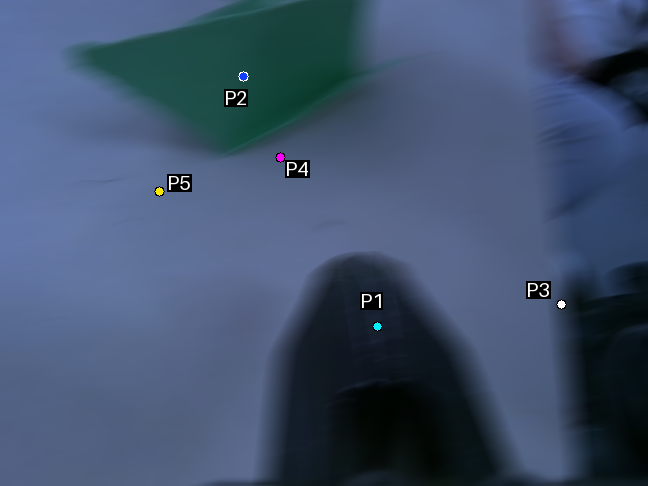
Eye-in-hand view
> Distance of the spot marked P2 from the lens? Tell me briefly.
Maybe 152mm.
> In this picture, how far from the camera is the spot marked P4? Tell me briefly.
The spot marked P4 sits about 173mm away.
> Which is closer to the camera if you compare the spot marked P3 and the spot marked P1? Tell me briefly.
The spot marked P1 is in front.
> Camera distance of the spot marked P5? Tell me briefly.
The depth is 147mm.
